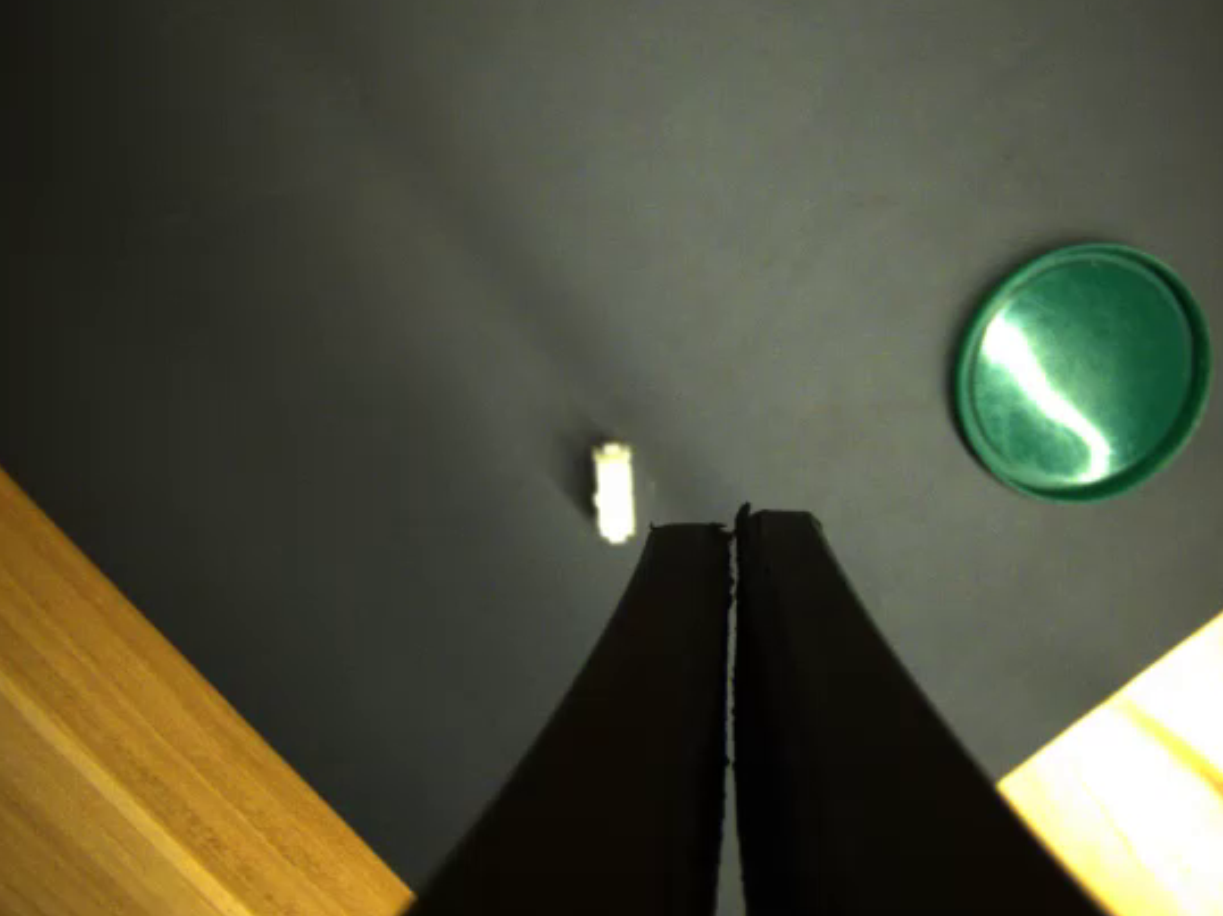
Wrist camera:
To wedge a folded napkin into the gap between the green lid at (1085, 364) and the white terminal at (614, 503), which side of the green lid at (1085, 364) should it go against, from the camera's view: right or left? Left.
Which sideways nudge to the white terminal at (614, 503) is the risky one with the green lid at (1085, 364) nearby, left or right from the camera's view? Right.
